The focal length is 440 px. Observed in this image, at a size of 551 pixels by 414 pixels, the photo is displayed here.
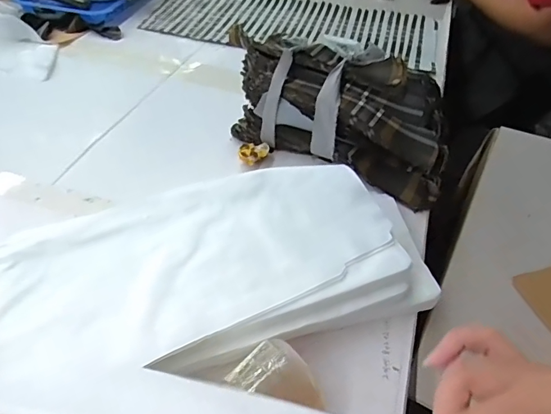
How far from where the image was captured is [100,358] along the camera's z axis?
0.35m

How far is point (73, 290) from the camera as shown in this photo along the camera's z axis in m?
0.39

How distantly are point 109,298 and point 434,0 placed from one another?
3.159ft

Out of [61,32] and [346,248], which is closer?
[346,248]

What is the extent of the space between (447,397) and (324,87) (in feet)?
1.31

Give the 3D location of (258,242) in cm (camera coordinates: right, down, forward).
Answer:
(-1.7, 3.5, 43.2)

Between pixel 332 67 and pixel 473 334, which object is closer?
pixel 473 334

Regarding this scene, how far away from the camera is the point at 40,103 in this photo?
670mm

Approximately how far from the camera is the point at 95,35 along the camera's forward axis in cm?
82.9

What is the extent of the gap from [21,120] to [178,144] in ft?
0.78

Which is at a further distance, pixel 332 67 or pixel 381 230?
pixel 332 67

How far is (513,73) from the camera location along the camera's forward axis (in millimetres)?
1053

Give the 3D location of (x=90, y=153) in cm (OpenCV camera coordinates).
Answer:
(-25.1, -7.3, 59.6)

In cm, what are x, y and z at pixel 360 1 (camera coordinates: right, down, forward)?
(19.2, -46.2, 98.8)

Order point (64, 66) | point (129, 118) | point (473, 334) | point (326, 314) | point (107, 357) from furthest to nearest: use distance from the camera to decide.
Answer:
point (64, 66) > point (129, 118) > point (326, 314) > point (107, 357) > point (473, 334)

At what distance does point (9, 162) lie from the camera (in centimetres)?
58.2

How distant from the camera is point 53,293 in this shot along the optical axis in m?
0.39

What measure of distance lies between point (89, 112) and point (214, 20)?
375mm

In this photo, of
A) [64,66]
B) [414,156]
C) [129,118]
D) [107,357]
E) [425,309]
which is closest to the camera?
[107,357]

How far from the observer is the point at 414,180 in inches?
20.72

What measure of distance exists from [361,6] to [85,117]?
64.8 centimetres

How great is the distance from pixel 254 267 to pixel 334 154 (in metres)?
0.21

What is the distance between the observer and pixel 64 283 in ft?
1.28
